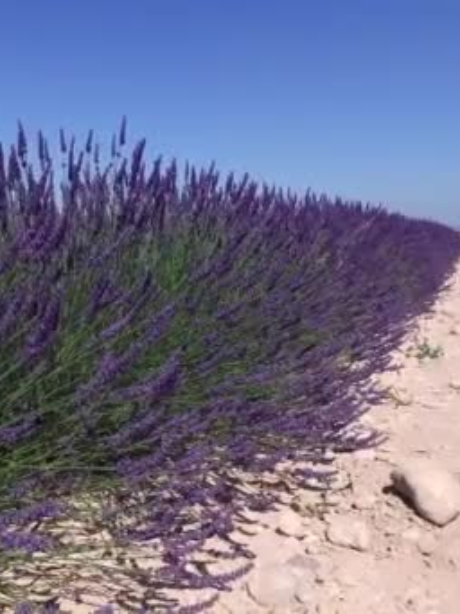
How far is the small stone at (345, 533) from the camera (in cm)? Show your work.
Edges: (325, 527), (371, 538)
Physical size ≈ 14.3 cm
Size in pixels = sqrt((371 - 325)^2 + (538 - 527)^2) = 47 px
Focal length ≈ 730 px
Depth = focal length * physical size / size in pixels = 730 * 14.3 / 47 = 222.1 cm
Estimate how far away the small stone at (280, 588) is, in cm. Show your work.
Edges: (246, 585), (306, 585)
Physical size ≈ 15.5 cm
Size in pixels = 306 - 246 = 60 px
Depth = focal length * physical size / size in pixels = 730 * 15.5 / 60 = 188.6 cm
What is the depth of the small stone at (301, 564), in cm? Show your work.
Edges: (288, 559), (320, 567)
Physical size ≈ 9.1 cm
Size in pixels = sqrt((320 - 288)^2 + (567 - 559)^2) = 33 px
Depth = focal length * physical size / size in pixels = 730 * 9.1 / 33 = 201.3 cm
